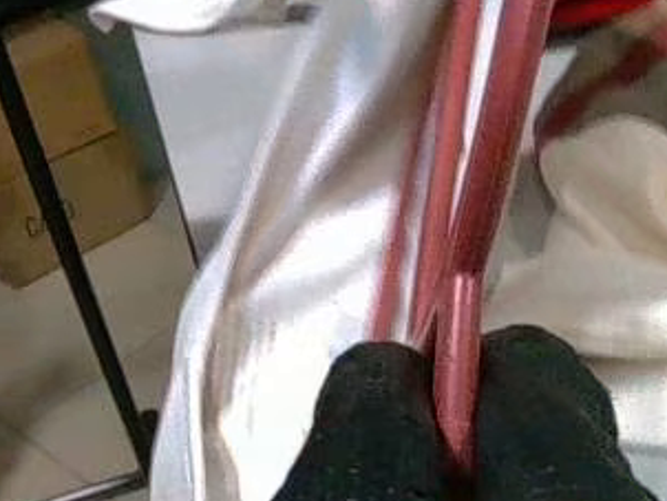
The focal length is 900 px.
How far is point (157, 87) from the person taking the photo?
0.428 meters

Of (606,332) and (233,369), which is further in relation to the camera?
(606,332)

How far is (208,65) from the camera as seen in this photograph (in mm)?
446

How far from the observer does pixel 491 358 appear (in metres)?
0.086

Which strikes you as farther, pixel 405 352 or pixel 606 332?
pixel 606 332

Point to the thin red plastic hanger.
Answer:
(509, 25)

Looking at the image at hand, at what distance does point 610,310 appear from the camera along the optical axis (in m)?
0.193

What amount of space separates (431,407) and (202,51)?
40.9 cm

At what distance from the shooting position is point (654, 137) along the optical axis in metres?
0.257

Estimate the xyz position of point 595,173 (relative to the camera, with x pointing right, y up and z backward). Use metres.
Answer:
(0.075, 0.022, -0.256)

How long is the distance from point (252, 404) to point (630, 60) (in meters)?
0.212

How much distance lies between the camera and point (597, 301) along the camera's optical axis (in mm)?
202

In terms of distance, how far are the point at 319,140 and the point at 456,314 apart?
0.071 meters

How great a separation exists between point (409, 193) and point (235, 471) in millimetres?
50

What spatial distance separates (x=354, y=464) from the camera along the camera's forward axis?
68mm

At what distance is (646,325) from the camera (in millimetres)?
183

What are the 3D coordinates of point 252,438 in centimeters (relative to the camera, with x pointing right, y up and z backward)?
(-1.2, -2.9, -13.7)
